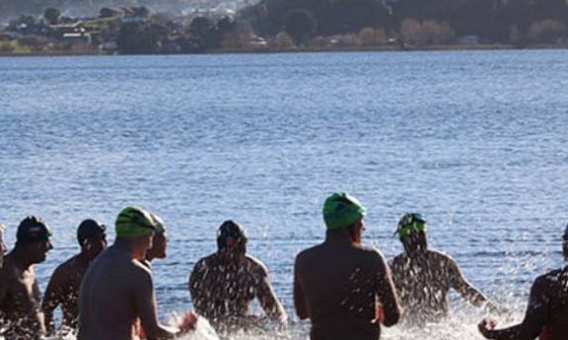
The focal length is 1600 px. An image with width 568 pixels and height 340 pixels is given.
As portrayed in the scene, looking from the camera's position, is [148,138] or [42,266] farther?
[148,138]

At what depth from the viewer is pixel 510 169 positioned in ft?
152

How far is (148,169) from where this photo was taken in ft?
163

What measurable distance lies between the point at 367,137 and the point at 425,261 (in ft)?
153

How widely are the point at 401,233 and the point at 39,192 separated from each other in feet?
82.2

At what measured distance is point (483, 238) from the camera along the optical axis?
29709 millimetres

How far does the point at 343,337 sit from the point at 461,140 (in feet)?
157

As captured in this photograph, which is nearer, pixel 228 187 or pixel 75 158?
pixel 228 187

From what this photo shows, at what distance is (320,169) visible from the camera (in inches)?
1902

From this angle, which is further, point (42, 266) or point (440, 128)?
point (440, 128)

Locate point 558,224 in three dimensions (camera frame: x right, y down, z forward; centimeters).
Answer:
(555, 110, 3214)

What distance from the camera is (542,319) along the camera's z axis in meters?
13.1

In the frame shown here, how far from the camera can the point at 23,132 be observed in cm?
7102

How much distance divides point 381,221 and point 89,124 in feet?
149

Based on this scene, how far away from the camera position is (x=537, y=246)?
93.2ft

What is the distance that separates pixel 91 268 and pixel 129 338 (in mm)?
675

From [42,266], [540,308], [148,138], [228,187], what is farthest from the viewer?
[148,138]

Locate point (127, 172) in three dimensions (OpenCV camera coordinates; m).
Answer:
(-4.67, 0.09, 48.00)

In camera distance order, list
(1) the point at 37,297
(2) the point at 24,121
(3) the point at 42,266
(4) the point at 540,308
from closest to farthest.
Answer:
(4) the point at 540,308, (1) the point at 37,297, (3) the point at 42,266, (2) the point at 24,121

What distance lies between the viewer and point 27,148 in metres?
60.7

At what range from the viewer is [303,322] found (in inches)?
771

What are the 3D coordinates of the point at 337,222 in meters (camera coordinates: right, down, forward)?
(0.44, 0.42, 12.97)

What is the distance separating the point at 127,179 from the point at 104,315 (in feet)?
106
